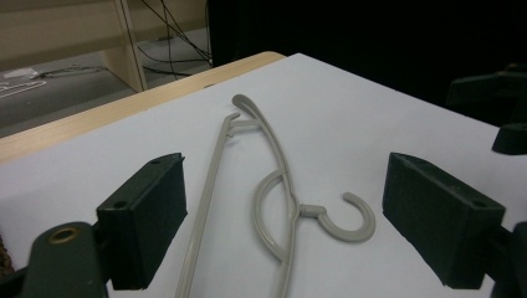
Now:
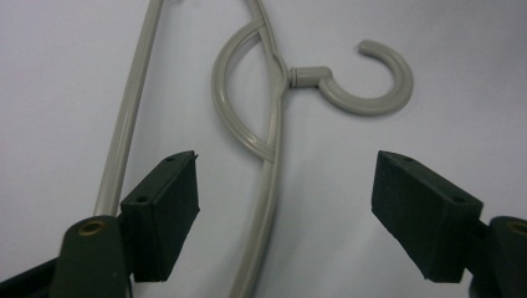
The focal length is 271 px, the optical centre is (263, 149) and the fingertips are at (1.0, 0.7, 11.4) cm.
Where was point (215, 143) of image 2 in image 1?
[249, 247]
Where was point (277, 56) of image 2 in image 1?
[293, 194]
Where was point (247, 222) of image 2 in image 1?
out of view
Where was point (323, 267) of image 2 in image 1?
out of view
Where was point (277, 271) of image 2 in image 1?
out of view
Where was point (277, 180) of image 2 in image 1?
[290, 277]
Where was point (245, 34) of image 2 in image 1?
[274, 176]
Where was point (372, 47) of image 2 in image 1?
[351, 197]
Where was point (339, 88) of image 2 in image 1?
[330, 221]
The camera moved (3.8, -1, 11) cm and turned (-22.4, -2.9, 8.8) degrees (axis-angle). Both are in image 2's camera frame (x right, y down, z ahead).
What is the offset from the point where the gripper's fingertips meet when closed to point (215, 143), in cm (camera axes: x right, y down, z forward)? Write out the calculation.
Match in image 1: (249, 247)
Lens distortion: small
With the camera's turn undone = (249, 247) rotated by (22.4, 2.9, -8.8) degrees = (270, 137)
Shift in x = 270 - 215 = 55 px
Pixels from centre = 270 - 263 = 7 px
Depth = (focal length × move right - pixels from centre × move ahead) / shift = (271 × 3.8 - 7 × 11) / 55 = (1029.8 - 77) / 55 = 952.8 / 55 = 17.3 cm
Right of the camera = (x - centre x) × depth / focal length = (215 - 263) × 17.3 / 271 = -3.1 cm
Down from the camera = (y - centre y) × depth / focal length = (143 - 149) × 17.3 / 271 = -0.4 cm
From the fingertips = (right, down, depth) - fingertips = (-3.1, -0.4, 17.3) - (1.0, 0.7, 11.4) = (-4.1, -1.1, 5.9) cm
Between the fingers? no
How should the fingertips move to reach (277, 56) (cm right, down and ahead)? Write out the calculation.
Match in image 1: (293, 194)
Lens distortion: small
With the camera's turn undone = (293, 194) rotated by (22.4, 2.9, -8.8) degrees = (306, 80)
Shift in x = 306 - 277 = 29 px
Pixels from centre = 306 - 263 = 43 px
Depth = (focal length × move right - pixels from centre × move ahead) / shift = (271 × 3.8 - 43 × 11) / 29 = (1029.8 - 473) / 29 = 556.8 / 29 = 19.2 cm
Right of the camera = (x - centre x) × depth / focal length = (277 - 263) × 19.2 / 271 = 1.0 cm
Down from the camera = (y - centre y) × depth / focal length = (56 - 149) × 19.2 / 271 = -6.6 cm
From the fingertips = (right, down, depth) - fingertips = (1.0, -6.6, 19.2) - (1.0, 0.7, 11.4) = (0.0, -7.3, 7.8) cm
Between the fingers? no
